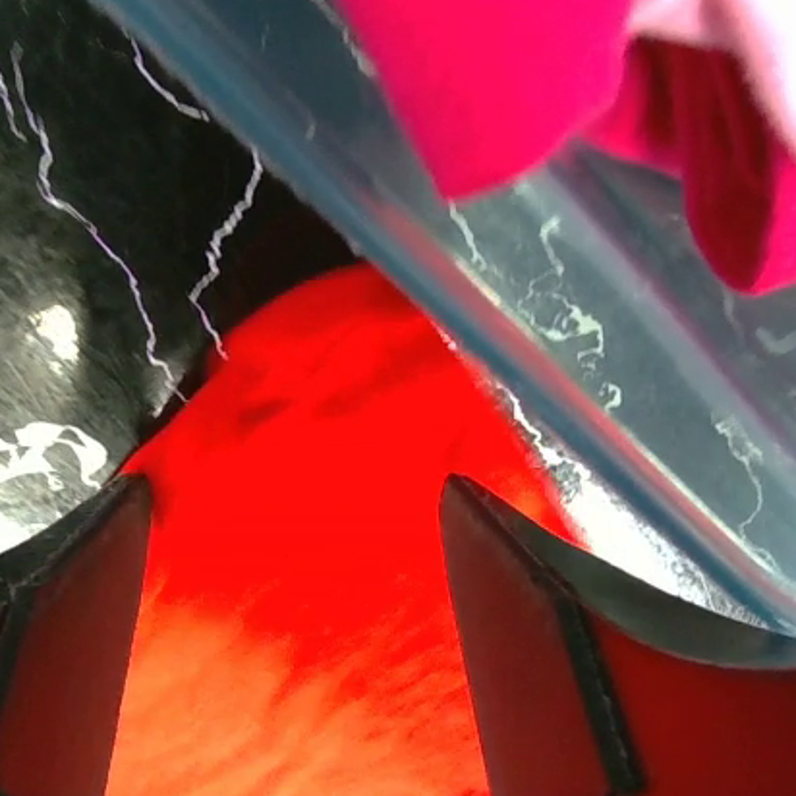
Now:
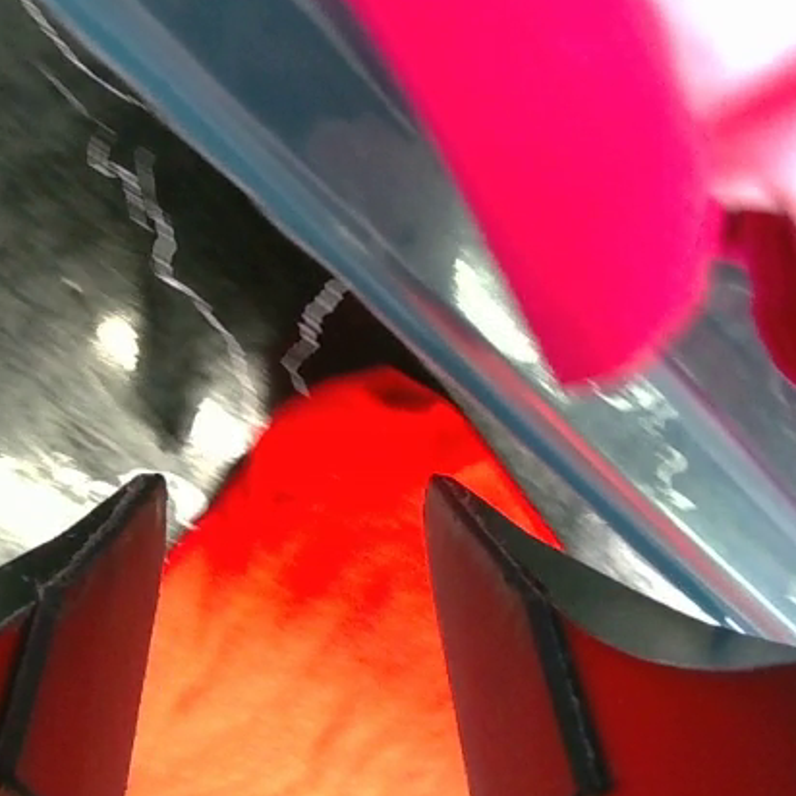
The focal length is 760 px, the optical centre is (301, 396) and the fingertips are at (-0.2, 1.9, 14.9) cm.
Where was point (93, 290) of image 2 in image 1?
out of view
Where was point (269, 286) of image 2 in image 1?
[164, 205]
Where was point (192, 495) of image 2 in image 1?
[98, 451]
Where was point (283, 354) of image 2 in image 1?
[190, 288]
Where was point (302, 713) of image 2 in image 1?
[255, 667]
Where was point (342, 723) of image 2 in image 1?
[299, 677]
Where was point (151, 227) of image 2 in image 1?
[31, 138]
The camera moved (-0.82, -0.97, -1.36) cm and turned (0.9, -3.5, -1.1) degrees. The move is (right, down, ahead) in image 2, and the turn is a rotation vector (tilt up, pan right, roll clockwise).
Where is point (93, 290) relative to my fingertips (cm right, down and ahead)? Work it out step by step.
Same point in image 1: out of view, so can't triangulate
Depth ≈ 14.3 cm
Right of the camera = (x − centre x) × depth ÷ focal length = (93 − 301) × 14.3 ÷ 760 = -3.9 cm
Down from the camera = (y − centre y) × depth ÷ focal length = (290 − 396) × 14.3 ÷ 760 = -2.0 cm
Offset = (right, down, depth) − fingertips = (-3.9, -2.0, 14.3) − (-0.2, 1.9, 14.9) = (-3.7, -3.9, -0.6) cm
Is that point where the fingertips would close? no
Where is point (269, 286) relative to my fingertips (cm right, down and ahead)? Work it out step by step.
Same point in image 1: (164, 205)
Lens distortion: small
With the camera's turn undone = (164, 205) rotated by (-0.9, 3.5, 1.1) degrees = (215, 217)
Disparity in y = 217 − 286 = -69 px
Pixels from centre = 217 − 396 = -179 px
Depth = (focal length × move down − pixels from centre × move ahead) ÷ disparity = (760 × (-0.97) − (-179) × (-1.36)) ÷ (-69) = (-737.2 − 243.44) ÷ (-69) = -980.64 ÷ (-69) = 14.2 cm
Right of the camera = (x − centre x) × depth ÷ focal length = (269 − 301) × 14.2 ÷ 760 = -0.6 cm
Down from the camera = (y − centre y) × depth ÷ focal length = (286 − 396) × 14.2 ÷ 760 = -2.1 cm
Offset = (right, down, depth) − fingertips = (-0.6, -2.1, 14.2) − (-0.2, 1.9, 14.9) = (-0.4, -4.0, -0.7) cm
Is that point where the fingertips would close? no
